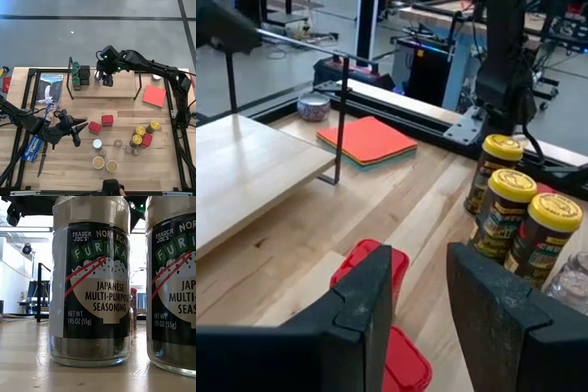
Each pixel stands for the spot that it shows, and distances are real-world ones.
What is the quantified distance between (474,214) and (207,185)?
0.343m

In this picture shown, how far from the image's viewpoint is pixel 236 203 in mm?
380

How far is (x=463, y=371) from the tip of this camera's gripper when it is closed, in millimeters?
247

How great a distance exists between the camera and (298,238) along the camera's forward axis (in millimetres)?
410

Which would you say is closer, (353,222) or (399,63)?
(353,222)

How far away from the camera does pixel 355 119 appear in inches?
27.59

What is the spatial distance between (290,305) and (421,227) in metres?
0.195

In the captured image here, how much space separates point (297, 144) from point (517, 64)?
33.4cm

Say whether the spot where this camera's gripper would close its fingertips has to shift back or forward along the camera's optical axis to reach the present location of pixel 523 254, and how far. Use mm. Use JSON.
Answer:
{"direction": "forward", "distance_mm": 259}

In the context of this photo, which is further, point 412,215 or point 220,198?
point 412,215

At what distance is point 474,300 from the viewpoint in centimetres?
8.1

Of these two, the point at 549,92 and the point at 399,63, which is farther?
the point at 549,92

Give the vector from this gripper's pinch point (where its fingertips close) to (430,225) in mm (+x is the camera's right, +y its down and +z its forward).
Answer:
(43, 18, 357)

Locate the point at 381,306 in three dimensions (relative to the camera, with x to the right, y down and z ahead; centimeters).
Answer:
(-0.2, 2.3, 7.4)

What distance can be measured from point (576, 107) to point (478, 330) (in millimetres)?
3595

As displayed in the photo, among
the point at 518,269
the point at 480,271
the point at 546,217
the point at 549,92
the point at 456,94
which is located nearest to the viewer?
the point at 480,271

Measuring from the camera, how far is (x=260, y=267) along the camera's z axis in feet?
1.204

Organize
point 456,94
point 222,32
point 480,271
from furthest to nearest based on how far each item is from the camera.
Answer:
point 456,94 → point 222,32 → point 480,271

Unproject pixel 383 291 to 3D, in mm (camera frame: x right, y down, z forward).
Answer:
(-2, 21, 77)

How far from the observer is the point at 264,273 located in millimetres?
361

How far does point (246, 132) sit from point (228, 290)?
0.255m

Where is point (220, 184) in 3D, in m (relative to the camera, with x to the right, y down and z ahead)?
(-0.198, -0.013, 0.401)

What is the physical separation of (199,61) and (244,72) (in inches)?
19.34

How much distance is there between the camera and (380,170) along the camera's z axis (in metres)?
0.558

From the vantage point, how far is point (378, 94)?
0.809 metres

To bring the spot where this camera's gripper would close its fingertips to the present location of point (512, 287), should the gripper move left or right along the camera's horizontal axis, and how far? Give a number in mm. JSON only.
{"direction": "right", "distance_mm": 18}

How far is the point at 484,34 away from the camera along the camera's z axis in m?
1.911
